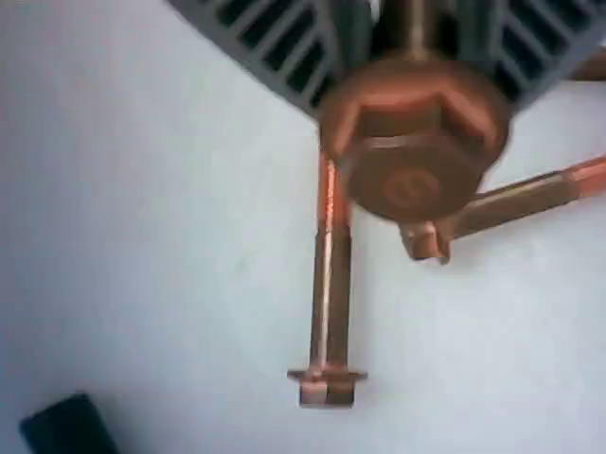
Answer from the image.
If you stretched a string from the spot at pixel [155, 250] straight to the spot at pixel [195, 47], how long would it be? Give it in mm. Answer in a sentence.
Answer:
Measured point to point, the spot at pixel [155, 250] and the spot at pixel [195, 47] are 125 millimeters apart.
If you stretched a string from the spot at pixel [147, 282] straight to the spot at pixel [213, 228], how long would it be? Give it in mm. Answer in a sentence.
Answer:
Measured point to point, the spot at pixel [147, 282] and the spot at pixel [213, 228] are 54 millimeters apart.
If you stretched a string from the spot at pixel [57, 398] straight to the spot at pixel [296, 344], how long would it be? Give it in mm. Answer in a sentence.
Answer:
Measured point to point, the spot at pixel [57, 398] and the spot at pixel [296, 344] are 157 millimeters apart.
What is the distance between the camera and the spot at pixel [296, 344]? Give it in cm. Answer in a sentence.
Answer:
From the lens, the spot at pixel [296, 344] is about 26.0 centimeters away.
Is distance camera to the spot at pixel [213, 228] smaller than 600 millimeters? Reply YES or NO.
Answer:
YES
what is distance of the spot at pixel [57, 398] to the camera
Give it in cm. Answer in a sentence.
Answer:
Relative to the camera, the spot at pixel [57, 398] sits at a depth of 27.1 centimeters.
